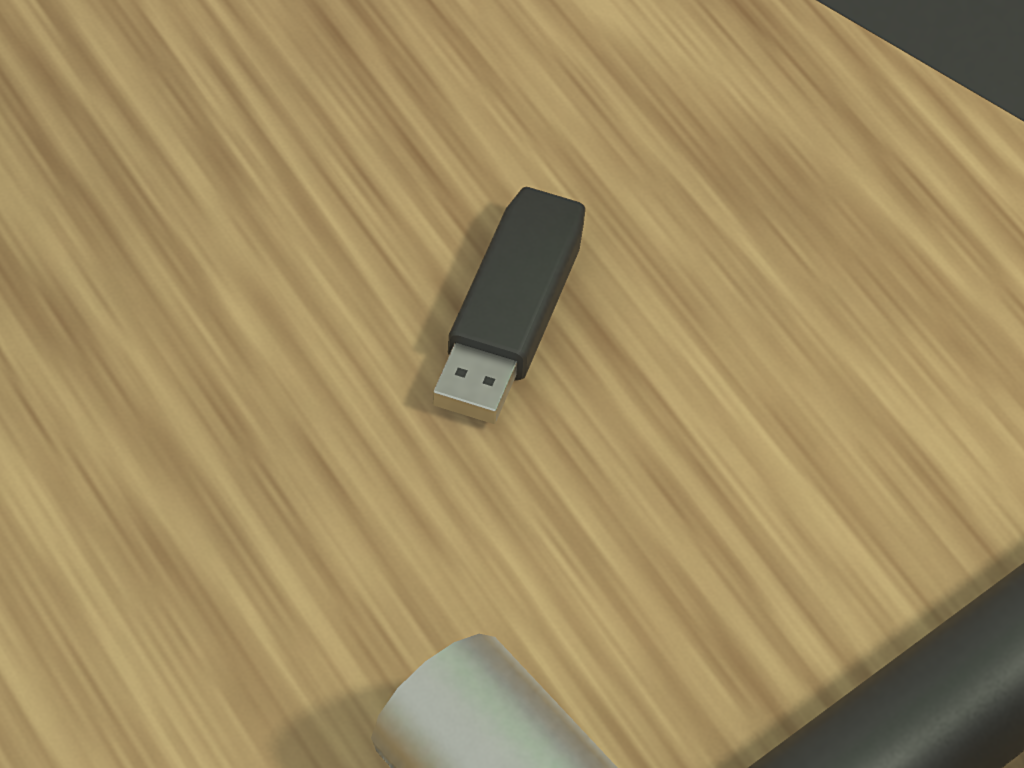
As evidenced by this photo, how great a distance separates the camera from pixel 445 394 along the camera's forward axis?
0.53 meters

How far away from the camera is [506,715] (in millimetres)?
473

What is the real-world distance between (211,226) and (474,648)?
120mm

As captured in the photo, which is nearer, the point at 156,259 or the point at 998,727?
the point at 998,727

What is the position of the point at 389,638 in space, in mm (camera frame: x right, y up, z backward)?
(-21, -44, -512)

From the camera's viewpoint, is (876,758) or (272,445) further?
(272,445)

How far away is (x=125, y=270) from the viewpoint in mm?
555

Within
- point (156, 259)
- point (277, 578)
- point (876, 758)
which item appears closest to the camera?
point (876, 758)

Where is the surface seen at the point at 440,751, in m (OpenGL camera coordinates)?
(-0.011, -0.058, -0.473)

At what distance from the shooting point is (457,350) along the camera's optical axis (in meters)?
0.54

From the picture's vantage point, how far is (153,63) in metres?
0.59

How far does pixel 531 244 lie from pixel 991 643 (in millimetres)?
120

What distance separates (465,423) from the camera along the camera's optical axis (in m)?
0.54

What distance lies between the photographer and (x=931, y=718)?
1.568 feet

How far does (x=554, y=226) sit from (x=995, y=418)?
0.290 feet

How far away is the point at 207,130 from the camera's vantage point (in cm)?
57.6

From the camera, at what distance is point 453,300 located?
555 millimetres

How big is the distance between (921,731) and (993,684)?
0.051 ft

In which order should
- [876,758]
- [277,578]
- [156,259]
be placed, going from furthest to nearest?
[156,259] > [277,578] > [876,758]

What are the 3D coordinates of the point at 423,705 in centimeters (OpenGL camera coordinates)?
(-1.4, -5.1, -47.6)

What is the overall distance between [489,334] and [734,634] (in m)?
0.07

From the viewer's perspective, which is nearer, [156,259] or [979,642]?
[979,642]
